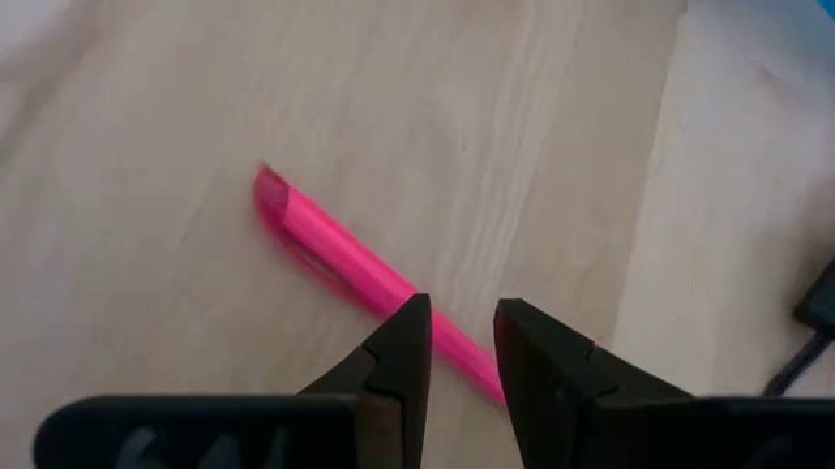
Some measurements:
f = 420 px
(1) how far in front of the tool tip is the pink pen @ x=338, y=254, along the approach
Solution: 18 millimeters.
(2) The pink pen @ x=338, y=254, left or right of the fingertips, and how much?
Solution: Left by 35 millimeters.
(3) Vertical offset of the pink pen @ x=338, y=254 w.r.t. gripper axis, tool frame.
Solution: Up by 7 millimeters.
